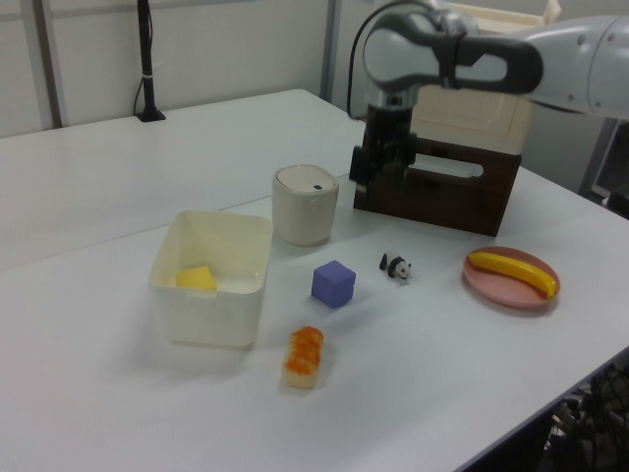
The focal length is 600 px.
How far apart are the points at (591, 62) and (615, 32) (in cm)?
3.7
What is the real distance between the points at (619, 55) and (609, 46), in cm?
1.6
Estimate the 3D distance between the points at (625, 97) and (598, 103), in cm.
3.3
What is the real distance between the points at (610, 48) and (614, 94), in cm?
4.9
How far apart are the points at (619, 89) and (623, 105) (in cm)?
2.0
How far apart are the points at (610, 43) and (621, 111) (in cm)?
7.4
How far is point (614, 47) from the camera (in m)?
0.637
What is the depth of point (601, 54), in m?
0.645
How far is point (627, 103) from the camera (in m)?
0.644
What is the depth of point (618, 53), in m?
0.633
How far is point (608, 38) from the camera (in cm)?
64.4
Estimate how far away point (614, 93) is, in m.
0.646
